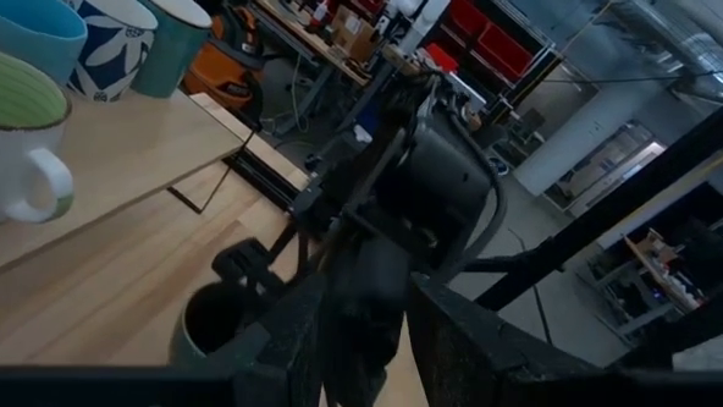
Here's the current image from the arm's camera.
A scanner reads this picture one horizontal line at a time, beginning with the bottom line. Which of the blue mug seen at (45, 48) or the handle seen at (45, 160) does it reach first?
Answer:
the handle
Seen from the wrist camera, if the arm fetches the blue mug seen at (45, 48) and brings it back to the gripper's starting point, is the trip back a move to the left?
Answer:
no
